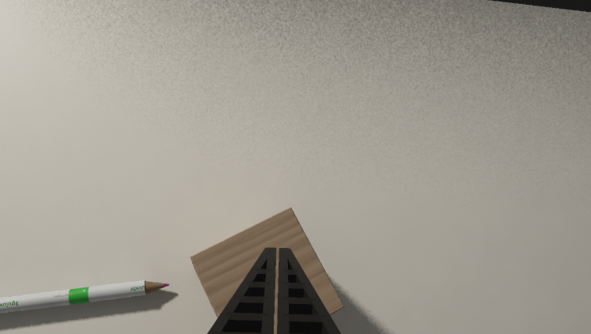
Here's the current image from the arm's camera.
Determine the distance from the pen @ x=53, y=298 to the cube @ x=244, y=251. (Unit: m) That's roughly 0.104 metres.
I'm trying to figure out if pixel x=38, y=139 or the cube @ x=244, y=251 is closer to the camera. Which? The cube @ x=244, y=251 is closer to the camera.
How far from the camera would you say the pen @ x=53, y=298 is? (Unit: m) Roughly 0.236 metres from the viewpoint.
